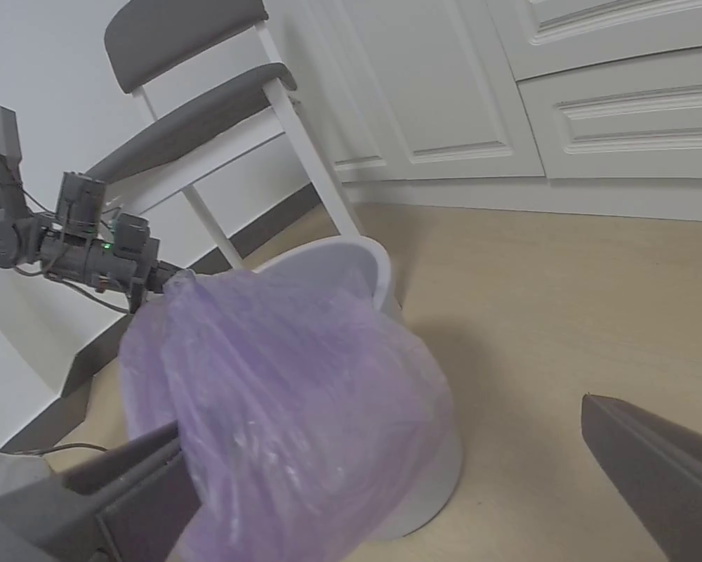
Less than 900 millimeters between the lens and the spot at pixel (529, 10)? Answer yes or no. yes
Less than 670 millimeters between the lens and the spot at pixel (631, 329)? Answer yes or no. yes
Less than 700 millimeters between the lens and the spot at pixel (578, 350)? Answer yes or no. yes
Less than 400 millimeters between the lens and the spot at pixel (484, 160)? Answer yes or no. no
